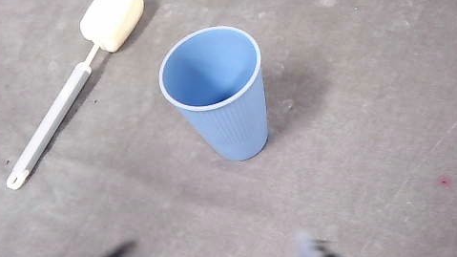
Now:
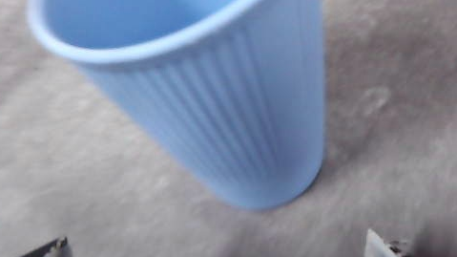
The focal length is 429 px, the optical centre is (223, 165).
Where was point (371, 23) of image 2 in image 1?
[281, 67]
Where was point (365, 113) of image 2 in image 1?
[283, 111]
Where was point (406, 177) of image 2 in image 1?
[302, 137]
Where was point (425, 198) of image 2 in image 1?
[310, 144]
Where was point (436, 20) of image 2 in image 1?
[310, 65]
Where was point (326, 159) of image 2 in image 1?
[269, 134]
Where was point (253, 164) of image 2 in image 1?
[244, 138]
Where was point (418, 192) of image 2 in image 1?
[307, 142]
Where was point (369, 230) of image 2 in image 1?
[290, 160]
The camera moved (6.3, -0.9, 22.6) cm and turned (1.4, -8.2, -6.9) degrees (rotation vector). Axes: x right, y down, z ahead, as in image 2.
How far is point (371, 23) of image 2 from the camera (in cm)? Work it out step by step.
Match in image 1: (281, 67)
Lens distortion: small
Corrected for the turn = (281, 67) rotated by (-1.4, 8.2, 6.9) degrees = (356, 87)
Shift in y = 87 − 23 = 64 px
Pixels from centre = 87 − 165 = -78 px
Depth = (focal length × move down − pixels from centre × move ahead) / shift = (429 × (-0.9) − (-78) × 22.6) / 64 = (-386.1 − (-1762.8)) / 64 = 1376.7 / 64 = 21.5 cm
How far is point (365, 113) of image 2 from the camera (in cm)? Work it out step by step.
Match in image 1: (283, 111)
Lens distortion: small
Corrected for the turn = (283, 111) rotated by (-1.4, 8.2, 6.9) degrees = (353, 132)
Shift in y = 132 − 113 = 19 px
Pixels from centre = 132 − 165 = -33 px
Depth = (focal length × move down − pixels from centre × move ahead) / shift = (429 × (-0.9) − (-33) × 22.6) / 19 = (-386.1 − (-745.8)) / 19 = 359.7 / 19 = 18.9 cm
